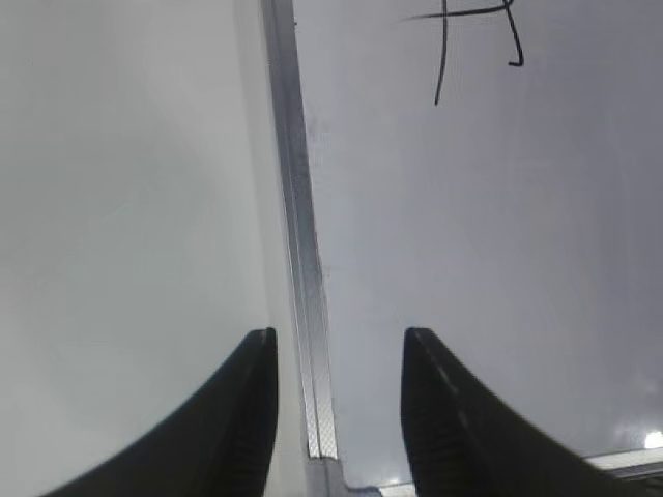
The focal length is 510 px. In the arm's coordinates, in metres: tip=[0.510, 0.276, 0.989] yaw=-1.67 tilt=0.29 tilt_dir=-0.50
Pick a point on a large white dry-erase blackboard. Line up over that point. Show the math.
Large white dry-erase blackboard: at (489, 216)
Going straight down, the gripper lands at: (300, 255)
Error right in the picture ≈ 0.121 m
Error up in the picture ≈ 0.024 m
Picture right, in the arm's axes = (cos(yaw), sin(yaw)) = (cos(-1.67), sin(-1.67)) = (-0.099, -0.995)
Picture up, in the arm's axes = (-sin(yaw), cos(yaw)) = (0.995, -0.099)
Move = error right × picture right + error up × picture up = 0.121 × (-0.099, -0.995) + 0.024 × (0.995, -0.099) = (0.012, -0.123) m
New position = tip + move = (0.510, 0.276) + (0.012, -0.123) = (0.522, 0.153) m
Distance to move = √(0.012² + (-0.123)²) = 0.124 m
Lined up before the move (within 0.02 m)? 0.124 ≥ 0.02, so no
